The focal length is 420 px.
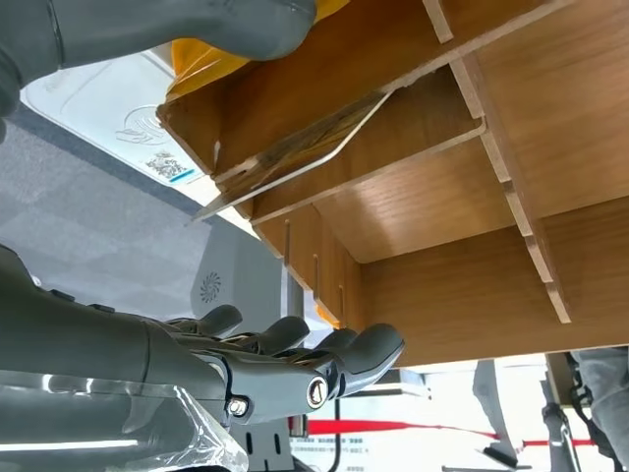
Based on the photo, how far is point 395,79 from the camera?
128 millimetres

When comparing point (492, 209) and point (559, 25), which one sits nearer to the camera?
point (559, 25)

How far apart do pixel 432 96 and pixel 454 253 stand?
0.104 meters

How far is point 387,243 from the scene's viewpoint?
0.240m

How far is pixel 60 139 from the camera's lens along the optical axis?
1.417 meters

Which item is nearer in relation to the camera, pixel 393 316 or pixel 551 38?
pixel 551 38

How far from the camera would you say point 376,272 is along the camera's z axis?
0.249 metres

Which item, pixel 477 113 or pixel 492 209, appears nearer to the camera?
pixel 477 113

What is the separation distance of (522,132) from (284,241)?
109 millimetres

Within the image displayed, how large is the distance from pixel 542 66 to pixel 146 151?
194 mm

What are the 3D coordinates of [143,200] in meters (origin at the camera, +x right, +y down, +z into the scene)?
(-0.741, -0.156, 1.776)

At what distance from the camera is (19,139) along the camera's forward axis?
1.393 m

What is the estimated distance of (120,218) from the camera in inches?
74.87

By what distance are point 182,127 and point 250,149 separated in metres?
0.028

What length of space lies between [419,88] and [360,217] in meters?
0.089

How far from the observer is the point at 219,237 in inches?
51.33

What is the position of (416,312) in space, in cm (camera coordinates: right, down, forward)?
(5.2, 4.0, 22.7)

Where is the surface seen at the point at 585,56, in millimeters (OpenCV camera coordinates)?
(93, -62, 156)

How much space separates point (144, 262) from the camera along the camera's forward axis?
2.313 m

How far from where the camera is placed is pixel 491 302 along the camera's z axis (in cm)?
20.9

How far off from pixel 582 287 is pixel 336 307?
0.356 ft
